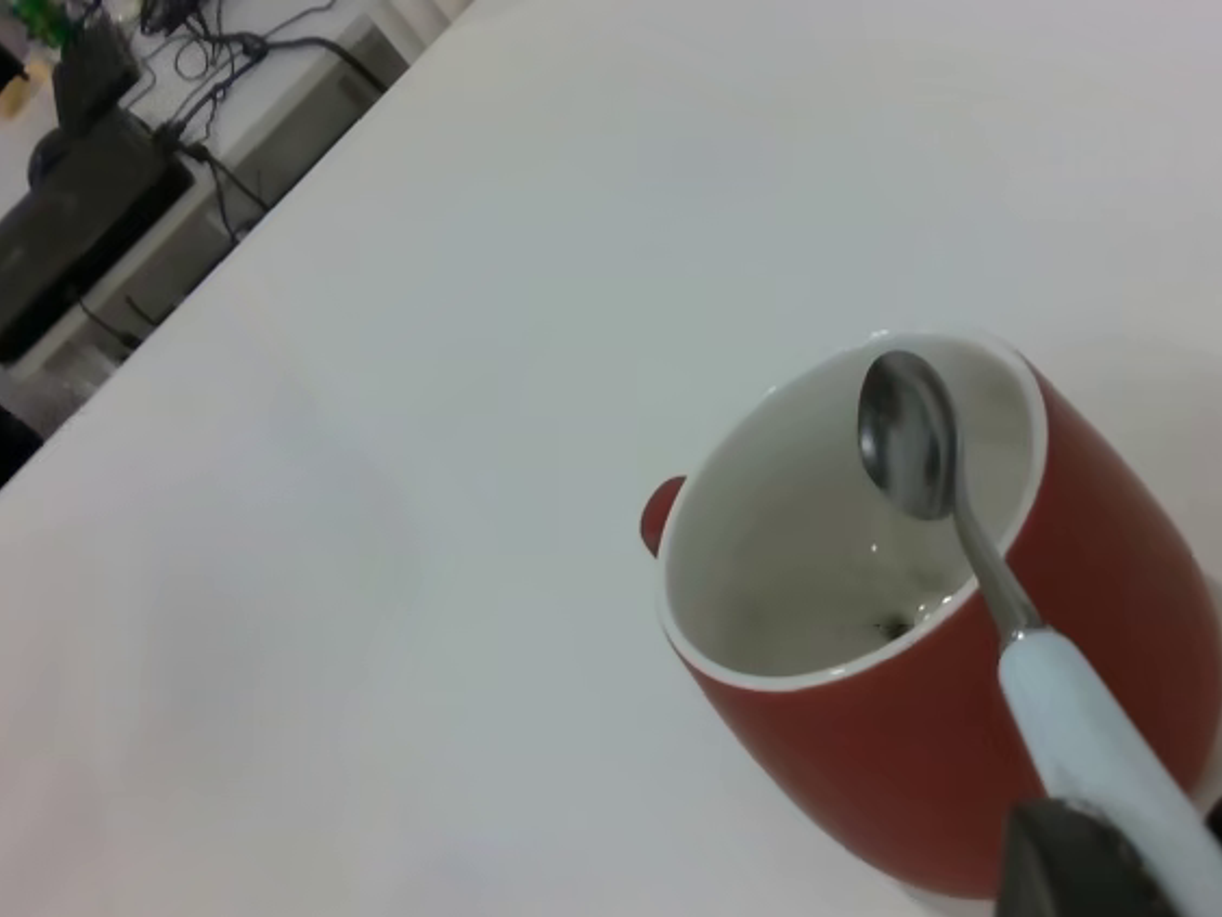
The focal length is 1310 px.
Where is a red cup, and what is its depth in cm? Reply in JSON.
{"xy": [822, 612], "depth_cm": 26.4}
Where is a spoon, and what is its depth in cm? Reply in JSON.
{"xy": [1184, 857], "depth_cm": 11.7}
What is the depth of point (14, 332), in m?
1.169
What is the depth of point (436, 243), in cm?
61.6
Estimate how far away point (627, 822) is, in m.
0.340
